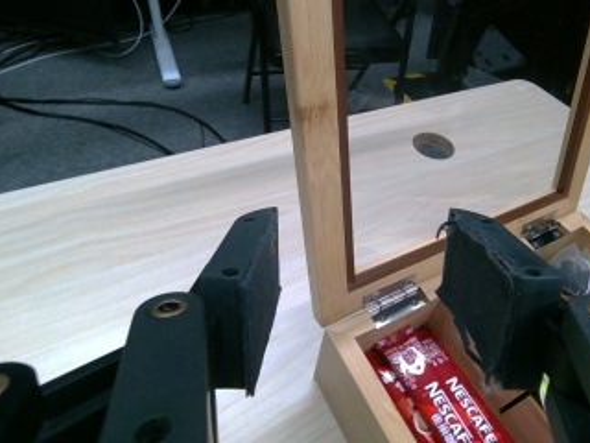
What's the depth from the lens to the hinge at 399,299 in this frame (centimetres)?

Maybe 24.1 cm.

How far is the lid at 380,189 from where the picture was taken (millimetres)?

214 mm or so.

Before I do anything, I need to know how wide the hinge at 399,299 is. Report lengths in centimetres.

1.8 cm, roughly.

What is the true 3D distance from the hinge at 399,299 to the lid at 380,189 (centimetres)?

Roughly 7.1 cm.

